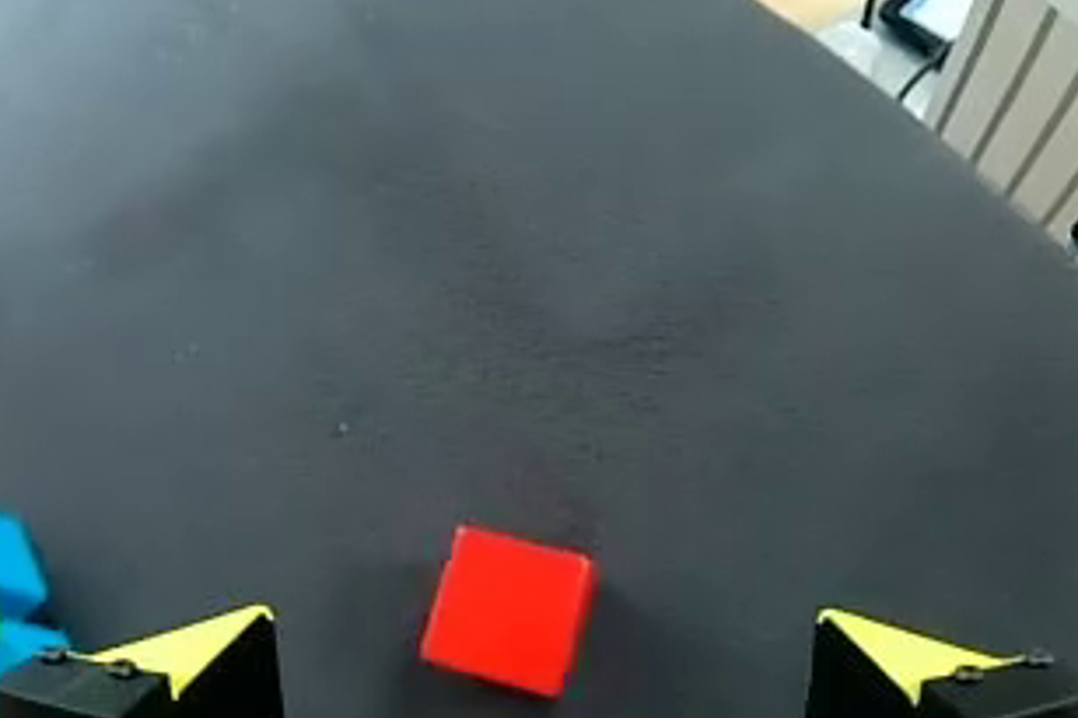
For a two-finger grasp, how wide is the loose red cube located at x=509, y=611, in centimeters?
Around 3.2 centimeters
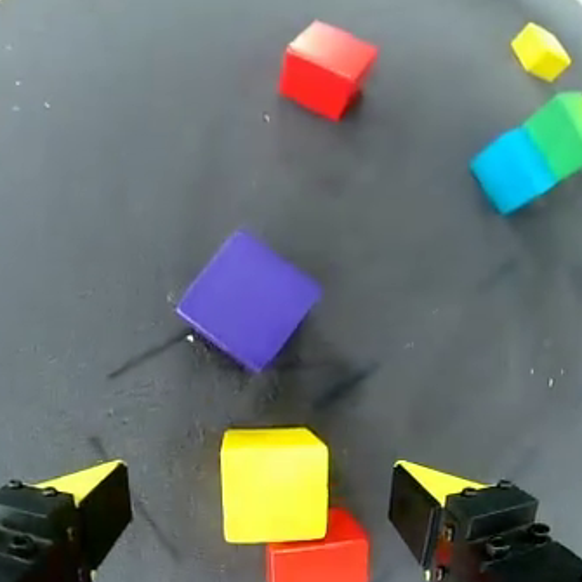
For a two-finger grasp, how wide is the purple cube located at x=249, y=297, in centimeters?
Around 3.0 centimeters
